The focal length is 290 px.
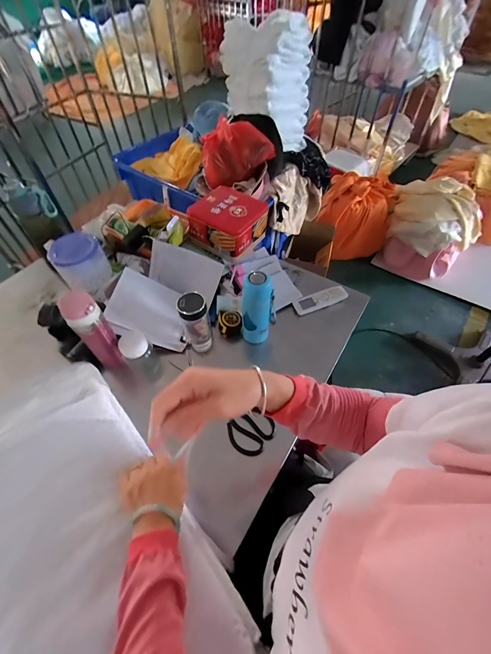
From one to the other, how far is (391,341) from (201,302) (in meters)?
1.38

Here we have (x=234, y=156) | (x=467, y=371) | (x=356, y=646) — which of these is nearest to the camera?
(x=356, y=646)

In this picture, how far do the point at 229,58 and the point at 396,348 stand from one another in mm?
1575

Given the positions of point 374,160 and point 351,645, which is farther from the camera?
point 374,160

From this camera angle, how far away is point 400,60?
1721mm

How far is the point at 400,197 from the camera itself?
187.5 centimetres

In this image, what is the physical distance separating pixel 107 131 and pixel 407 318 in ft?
8.39

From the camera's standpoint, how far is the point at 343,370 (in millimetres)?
1435

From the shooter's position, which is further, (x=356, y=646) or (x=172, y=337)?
(x=172, y=337)

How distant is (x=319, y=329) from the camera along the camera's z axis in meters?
0.85

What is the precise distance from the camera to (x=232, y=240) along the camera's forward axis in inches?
31.42

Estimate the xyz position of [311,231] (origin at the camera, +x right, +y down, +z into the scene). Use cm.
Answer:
(34.5, -50.1, 152.2)

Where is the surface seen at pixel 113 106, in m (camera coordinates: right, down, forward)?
(-0.944, -1.580, 2.078)

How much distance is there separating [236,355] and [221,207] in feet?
1.42

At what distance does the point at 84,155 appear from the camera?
84.14 inches

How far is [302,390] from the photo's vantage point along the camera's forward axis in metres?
0.34

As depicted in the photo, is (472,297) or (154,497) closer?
(154,497)

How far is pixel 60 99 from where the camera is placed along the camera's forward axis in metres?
2.05

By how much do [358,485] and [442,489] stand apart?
0.09 metres

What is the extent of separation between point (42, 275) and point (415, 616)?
108.8 centimetres

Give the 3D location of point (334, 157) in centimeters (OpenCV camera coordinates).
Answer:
(72.8, -139.3, 238.5)

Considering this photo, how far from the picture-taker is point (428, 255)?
70.22 inches

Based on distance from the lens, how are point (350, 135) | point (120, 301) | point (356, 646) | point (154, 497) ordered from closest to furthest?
point (356, 646), point (154, 497), point (120, 301), point (350, 135)
